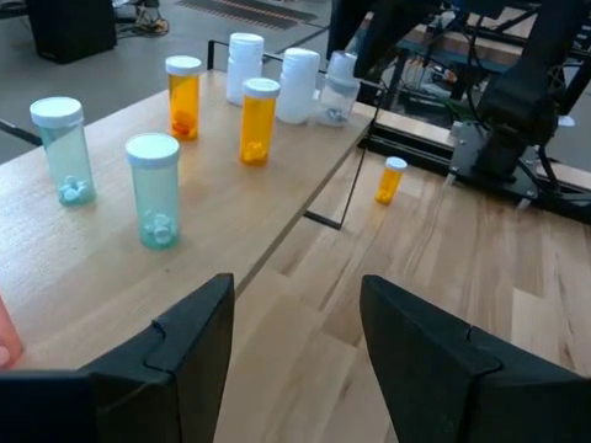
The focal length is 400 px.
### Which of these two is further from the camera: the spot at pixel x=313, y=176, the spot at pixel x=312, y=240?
the spot at pixel x=312, y=240

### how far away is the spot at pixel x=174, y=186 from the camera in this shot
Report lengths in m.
0.210 m

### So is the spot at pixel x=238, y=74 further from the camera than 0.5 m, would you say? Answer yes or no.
no

